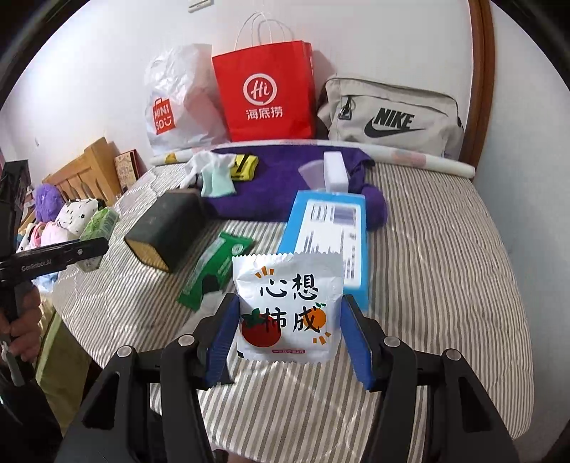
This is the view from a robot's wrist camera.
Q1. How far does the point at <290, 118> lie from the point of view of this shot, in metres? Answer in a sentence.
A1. The point at <290, 118> appears at a camera distance of 0.479 metres.

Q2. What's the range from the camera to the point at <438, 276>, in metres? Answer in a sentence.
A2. Looking through the camera, the point at <438, 276> is about 0.237 metres away.

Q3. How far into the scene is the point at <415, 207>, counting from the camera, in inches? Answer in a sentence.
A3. Along the camera's viewing axis, the point at <415, 207> is 13.0 inches out.

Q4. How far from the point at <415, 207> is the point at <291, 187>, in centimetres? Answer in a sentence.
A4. The vector from the point at <291, 187> to the point at <415, 207> has a length of 22.1 centimetres.

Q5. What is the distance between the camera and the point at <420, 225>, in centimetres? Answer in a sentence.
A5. The point at <420, 225> has a depth from the camera of 29.8 centimetres.

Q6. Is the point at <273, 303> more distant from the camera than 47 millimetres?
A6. yes

